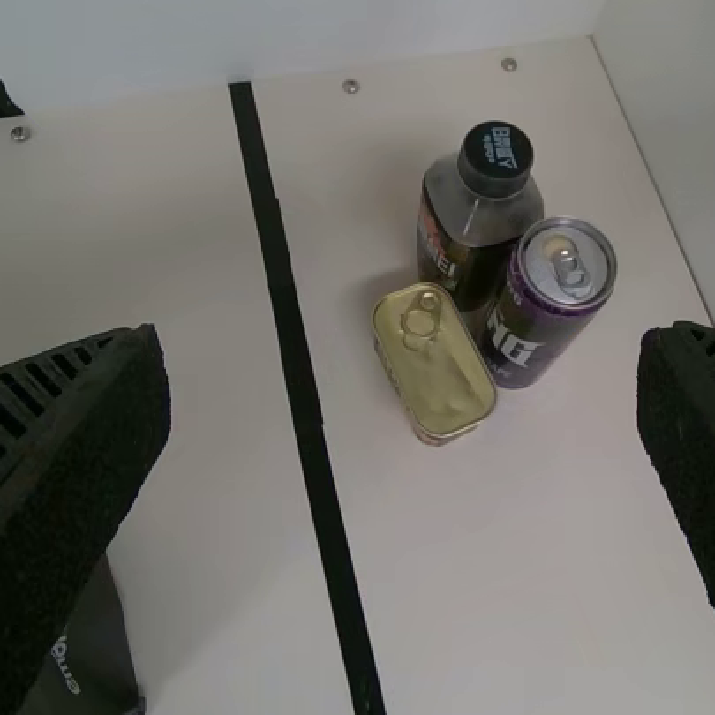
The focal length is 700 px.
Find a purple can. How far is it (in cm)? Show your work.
Position in the image: (544, 309)
Edge pixels: (507, 270), (578, 334)
Size in pixels = sqrt((578 - 507)**2 + (334 - 270)**2) = 96 px
Actual size ~ 5.4 cm
Depth = focal length * actual size / size in pixels = 700 * 5.4 / 96 = 39.4 cm
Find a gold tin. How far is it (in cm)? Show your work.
Position in the image: (436, 366)
Edge pixels: (398, 289), (466, 431)
Size in pixels = sqrt((466 - 398)**2 + (431 - 289)**2) = 157 px
Actual size ~ 10.3 cm
Depth = focal length * actual size / size in pixels = 700 * 10.3 / 157 = 45.9 cm
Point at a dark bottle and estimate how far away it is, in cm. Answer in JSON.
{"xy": [466, 239], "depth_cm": 40.5}
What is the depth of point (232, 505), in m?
0.44
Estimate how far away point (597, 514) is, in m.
0.47
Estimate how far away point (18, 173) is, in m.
0.51
